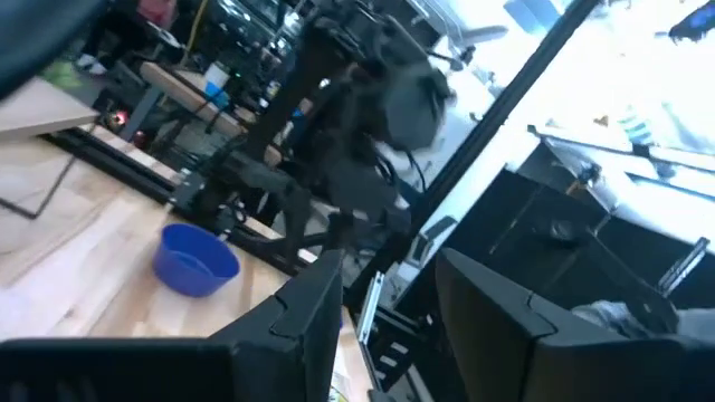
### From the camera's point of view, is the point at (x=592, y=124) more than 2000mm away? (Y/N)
Y

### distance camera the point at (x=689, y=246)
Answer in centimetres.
173.9cm from the camera.

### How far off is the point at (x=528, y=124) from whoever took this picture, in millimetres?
3829mm, roughly.

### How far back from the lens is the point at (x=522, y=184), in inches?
Close to 105.1in.

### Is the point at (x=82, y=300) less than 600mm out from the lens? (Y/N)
Y

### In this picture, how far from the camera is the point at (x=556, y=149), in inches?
I'd estimate 139.0in.

